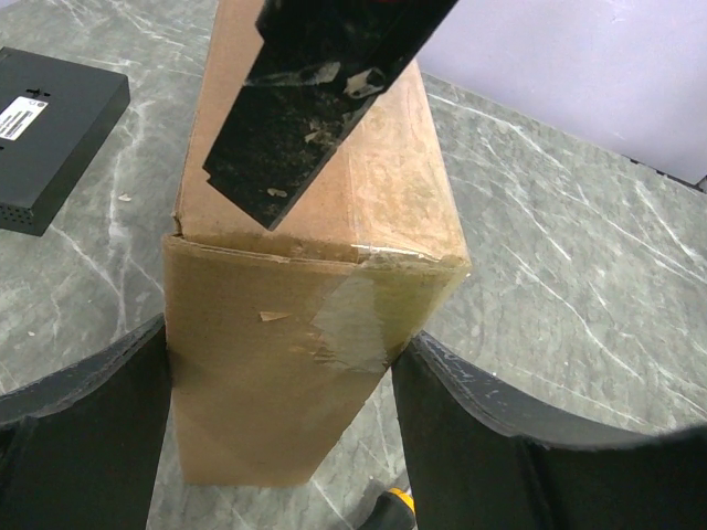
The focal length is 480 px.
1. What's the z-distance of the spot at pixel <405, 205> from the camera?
About 4.1 in.
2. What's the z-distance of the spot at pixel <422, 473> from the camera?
About 4.2 in.
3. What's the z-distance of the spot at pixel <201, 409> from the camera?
About 5.9 in.
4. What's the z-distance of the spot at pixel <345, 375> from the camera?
About 5.3 in.
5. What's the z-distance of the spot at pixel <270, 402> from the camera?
About 5.8 in.
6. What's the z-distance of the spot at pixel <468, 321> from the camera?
About 13.1 in.
